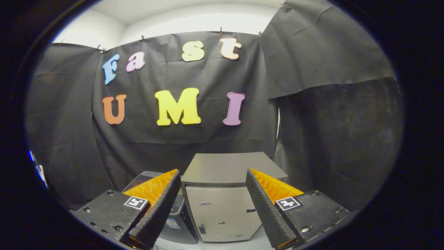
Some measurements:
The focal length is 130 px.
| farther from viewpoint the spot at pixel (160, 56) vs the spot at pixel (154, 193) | spot at pixel (160, 56) |
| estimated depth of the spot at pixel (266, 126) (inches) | 23.1 |
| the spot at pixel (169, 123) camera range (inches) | 22.4 |
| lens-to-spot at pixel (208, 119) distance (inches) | 23.1 |
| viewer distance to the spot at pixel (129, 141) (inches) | 21.2 |
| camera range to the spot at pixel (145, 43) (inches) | 20.1 |
